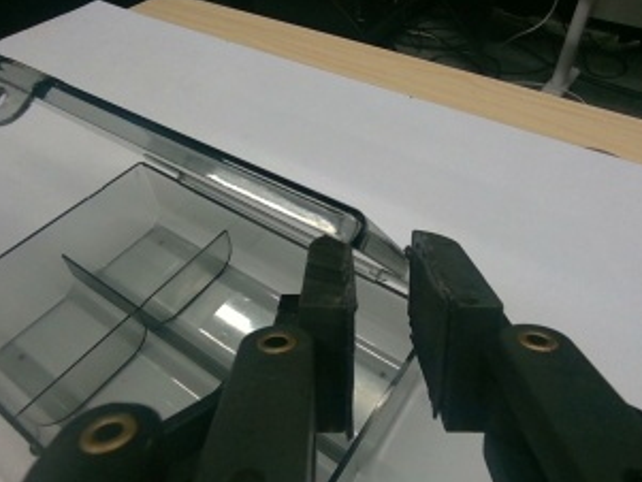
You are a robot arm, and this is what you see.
- I'd like to know the distance between pixel (x=299, y=158) and pixel (x=26, y=75).
[A] 7 inches
[B] 12 inches
- [A] 7 inches
- Say the depth of pixel (x=26, y=75).
[A] 17 inches
[B] 6 inches
[C] 10 inches
- [B] 6 inches
- Pick the nearer of pixel (x=299, y=158) and pixel (x=227, y=269).
[A] pixel (x=227, y=269)
[B] pixel (x=299, y=158)
- [A] pixel (x=227, y=269)
- How far apart are pixel (x=303, y=150) and pixel (x=178, y=214) in real space, point to point?
[A] 8 inches
[B] 4 inches
- [B] 4 inches
- Is pixel (x=303, y=150) nearer the camera than pixel (x=365, y=387) is?
[A] Yes
[B] No
- [B] No
- Say the depth of pixel (x=178, y=214).
[A] 5 inches
[B] 11 inches
- [B] 11 inches
